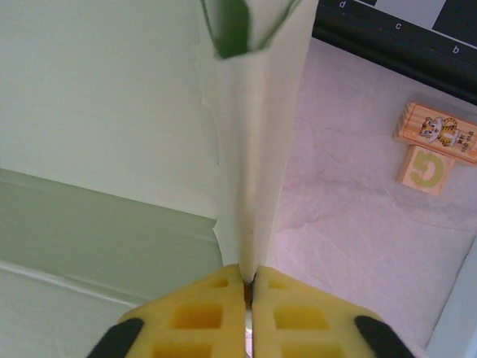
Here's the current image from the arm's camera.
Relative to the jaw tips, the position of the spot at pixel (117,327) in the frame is lower.
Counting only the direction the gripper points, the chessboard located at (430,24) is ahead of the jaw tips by 15.9cm.
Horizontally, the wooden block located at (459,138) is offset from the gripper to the right.
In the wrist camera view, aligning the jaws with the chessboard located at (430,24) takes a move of 12.0cm right and 6.3cm up.
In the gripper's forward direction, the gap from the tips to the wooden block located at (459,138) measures 14.7cm.
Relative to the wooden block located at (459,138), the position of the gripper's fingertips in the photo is lower.
